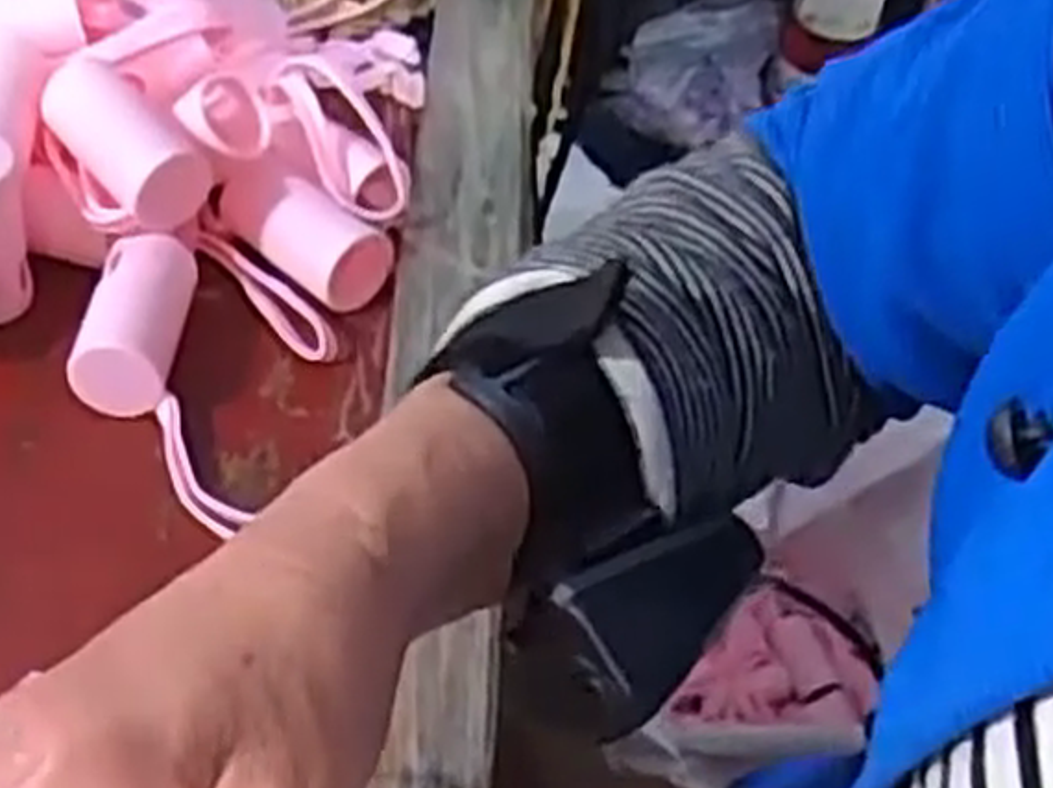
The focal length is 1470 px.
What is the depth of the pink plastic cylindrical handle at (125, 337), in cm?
49.3
